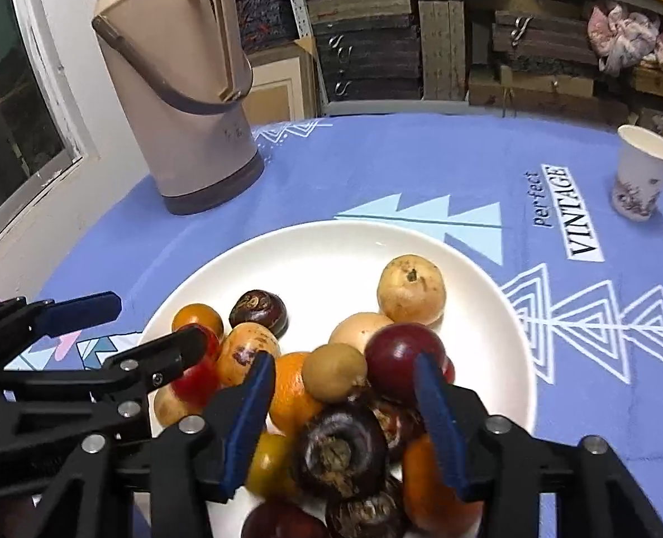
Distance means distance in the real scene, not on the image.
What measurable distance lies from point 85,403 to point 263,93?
53.73 inches

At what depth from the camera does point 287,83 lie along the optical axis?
116.3 cm

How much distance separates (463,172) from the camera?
359 mm

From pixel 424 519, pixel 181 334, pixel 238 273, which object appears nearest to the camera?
pixel 424 519

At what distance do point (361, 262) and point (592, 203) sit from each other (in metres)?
0.259

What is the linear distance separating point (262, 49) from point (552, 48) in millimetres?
1087

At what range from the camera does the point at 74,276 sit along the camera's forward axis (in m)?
0.378

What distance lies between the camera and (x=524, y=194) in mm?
311

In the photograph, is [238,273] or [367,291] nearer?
[367,291]

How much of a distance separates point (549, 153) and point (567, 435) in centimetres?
35.7

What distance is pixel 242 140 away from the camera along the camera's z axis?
1.367ft

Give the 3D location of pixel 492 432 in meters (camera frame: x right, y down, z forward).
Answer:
(0.038, 0.039, 0.068)

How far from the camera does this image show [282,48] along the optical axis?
1.098m

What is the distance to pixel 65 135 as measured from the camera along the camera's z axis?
1000 millimetres

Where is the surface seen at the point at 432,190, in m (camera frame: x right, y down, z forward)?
(0.106, -0.083, 0.346)

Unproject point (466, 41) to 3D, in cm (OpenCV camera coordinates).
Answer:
(48.1, -83.3, 97.5)

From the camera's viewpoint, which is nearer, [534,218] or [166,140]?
[534,218]

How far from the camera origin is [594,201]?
0.281 metres

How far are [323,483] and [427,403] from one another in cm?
6.3

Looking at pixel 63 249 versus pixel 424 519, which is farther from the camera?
pixel 63 249

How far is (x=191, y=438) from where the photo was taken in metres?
0.070

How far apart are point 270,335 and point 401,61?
1224 millimetres

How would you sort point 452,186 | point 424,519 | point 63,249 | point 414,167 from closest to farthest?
point 424,519 → point 452,186 → point 414,167 → point 63,249
